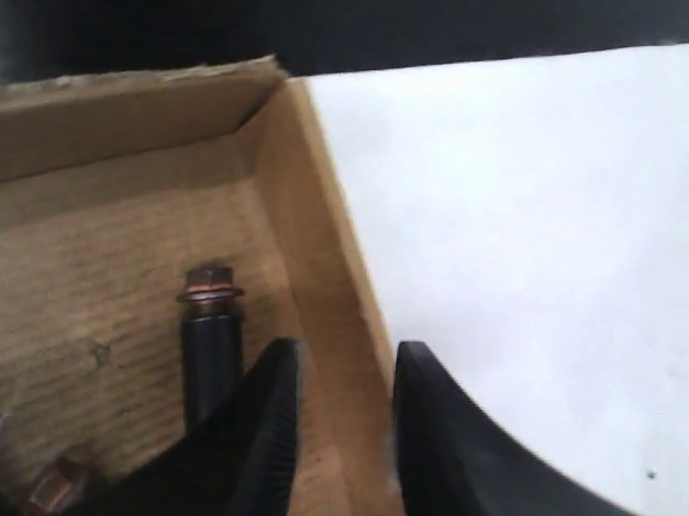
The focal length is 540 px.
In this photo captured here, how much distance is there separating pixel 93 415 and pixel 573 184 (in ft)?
0.745

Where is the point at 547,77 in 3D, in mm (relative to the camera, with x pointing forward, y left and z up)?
(266, -100, 89)

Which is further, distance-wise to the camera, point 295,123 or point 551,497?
point 295,123

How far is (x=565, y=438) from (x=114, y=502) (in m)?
0.226

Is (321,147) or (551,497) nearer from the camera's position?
(551,497)

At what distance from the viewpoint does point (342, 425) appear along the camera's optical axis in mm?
179

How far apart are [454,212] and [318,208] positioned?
9.2 cm

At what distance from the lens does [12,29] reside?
0.164 meters

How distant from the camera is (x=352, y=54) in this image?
0.219 metres

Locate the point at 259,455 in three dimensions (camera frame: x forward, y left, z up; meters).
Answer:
(0.074, 0.011, -0.026)

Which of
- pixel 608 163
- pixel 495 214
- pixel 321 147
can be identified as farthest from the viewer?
pixel 608 163

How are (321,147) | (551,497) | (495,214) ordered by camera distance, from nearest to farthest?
(551,497)
(321,147)
(495,214)

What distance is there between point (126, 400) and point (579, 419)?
0.192 meters

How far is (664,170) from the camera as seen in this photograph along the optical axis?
0.297m

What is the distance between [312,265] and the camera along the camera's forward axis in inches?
6.75

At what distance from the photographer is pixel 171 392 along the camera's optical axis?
0.174 m

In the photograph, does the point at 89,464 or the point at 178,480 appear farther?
the point at 89,464

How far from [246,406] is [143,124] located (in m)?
0.099

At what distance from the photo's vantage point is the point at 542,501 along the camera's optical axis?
64 mm

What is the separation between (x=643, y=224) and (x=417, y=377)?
9.33 inches

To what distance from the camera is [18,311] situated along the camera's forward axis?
0.159m

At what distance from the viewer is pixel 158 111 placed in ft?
0.489

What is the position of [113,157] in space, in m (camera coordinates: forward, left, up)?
(0.167, 0.071, 0.031)
